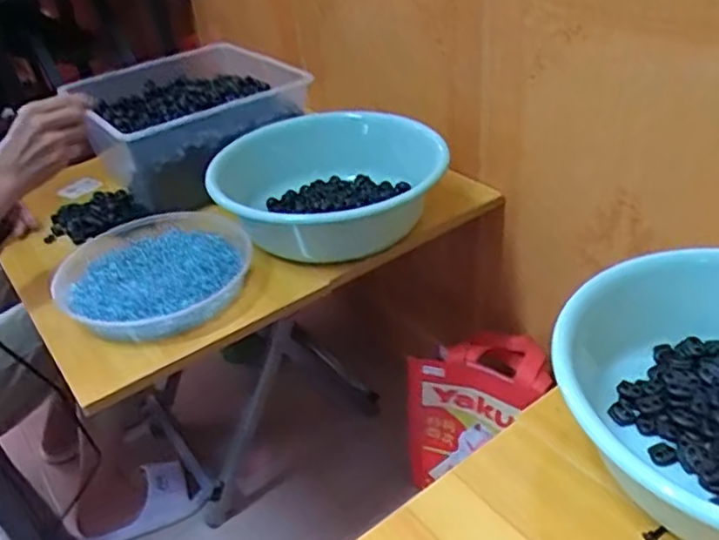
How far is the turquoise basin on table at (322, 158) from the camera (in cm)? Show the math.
Opposite edges: (206, 169), (448, 167)
Real size ≈ 31.5 cm
Size in pixels = √((448 - 206)² + (169 - 167)²) = 242 px
Focal length ≈ 650 px
Depth = focal length · real size / size in pixels = 650 · 31.5 / 242 = 84.6 cm
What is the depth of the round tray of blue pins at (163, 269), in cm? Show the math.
Opposite edges: (58, 309), (252, 245)
Real size ≈ 25.2 cm
Size in pixels = √((252 - 58)² + (309 - 245)²) = 204 px
Depth = focal length · real size / size in pixels = 650 · 25.2 / 204 = 80.3 cm
